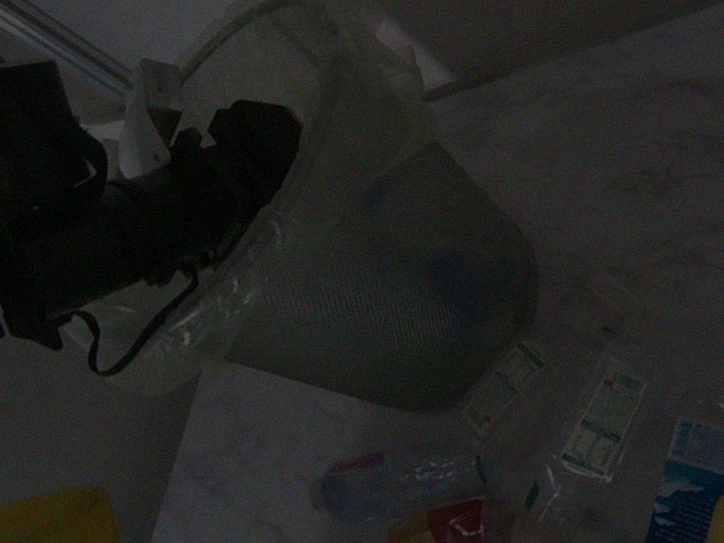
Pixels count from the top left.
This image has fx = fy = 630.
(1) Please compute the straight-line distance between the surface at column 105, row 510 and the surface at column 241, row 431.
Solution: 68.3 centimetres
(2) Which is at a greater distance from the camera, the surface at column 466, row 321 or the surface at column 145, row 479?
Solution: The surface at column 145, row 479
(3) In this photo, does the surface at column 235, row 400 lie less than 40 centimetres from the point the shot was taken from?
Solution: No
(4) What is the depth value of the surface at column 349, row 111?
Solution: 35.5 centimetres
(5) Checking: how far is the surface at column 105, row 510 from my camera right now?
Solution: 9.2 centimetres
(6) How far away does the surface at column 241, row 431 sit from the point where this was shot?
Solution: 75.0 centimetres
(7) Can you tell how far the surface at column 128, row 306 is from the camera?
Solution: 45.1 centimetres
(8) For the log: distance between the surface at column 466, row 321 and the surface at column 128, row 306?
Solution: 24.2 centimetres
